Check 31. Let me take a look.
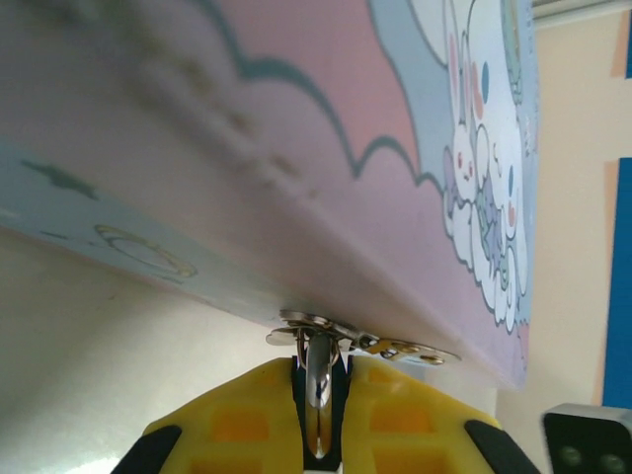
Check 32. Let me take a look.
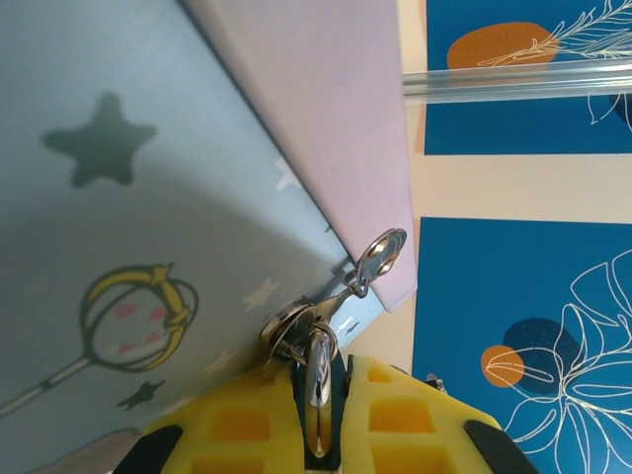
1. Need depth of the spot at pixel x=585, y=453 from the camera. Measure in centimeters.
53.7
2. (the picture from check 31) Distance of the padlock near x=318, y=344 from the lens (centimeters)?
7.6
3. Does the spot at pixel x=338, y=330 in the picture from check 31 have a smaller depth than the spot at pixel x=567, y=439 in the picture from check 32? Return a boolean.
True
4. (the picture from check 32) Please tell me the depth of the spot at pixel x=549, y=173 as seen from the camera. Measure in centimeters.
62.0
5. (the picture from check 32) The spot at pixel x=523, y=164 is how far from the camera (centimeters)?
63.3
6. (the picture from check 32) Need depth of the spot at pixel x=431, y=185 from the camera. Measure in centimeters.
66.5
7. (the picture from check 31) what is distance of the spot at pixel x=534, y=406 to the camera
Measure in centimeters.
56.2
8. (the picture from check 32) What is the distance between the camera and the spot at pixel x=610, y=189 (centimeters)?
59.3
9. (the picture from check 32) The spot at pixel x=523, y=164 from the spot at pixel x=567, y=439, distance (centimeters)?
41.6
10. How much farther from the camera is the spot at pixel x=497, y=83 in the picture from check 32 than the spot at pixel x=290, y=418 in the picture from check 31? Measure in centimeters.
58.8
